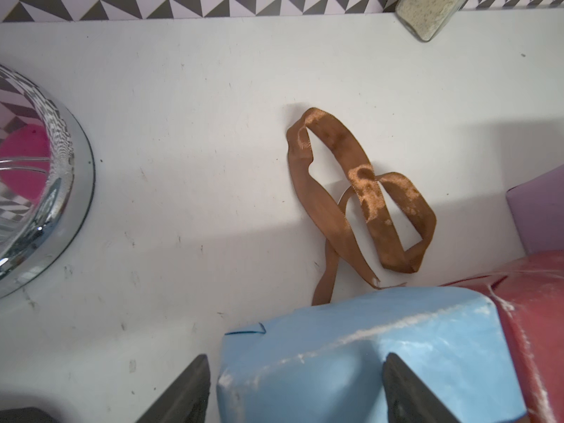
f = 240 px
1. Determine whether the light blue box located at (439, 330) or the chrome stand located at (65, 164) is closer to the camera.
light blue box
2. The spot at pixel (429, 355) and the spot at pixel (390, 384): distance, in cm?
3.0
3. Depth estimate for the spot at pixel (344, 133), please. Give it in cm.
20.8
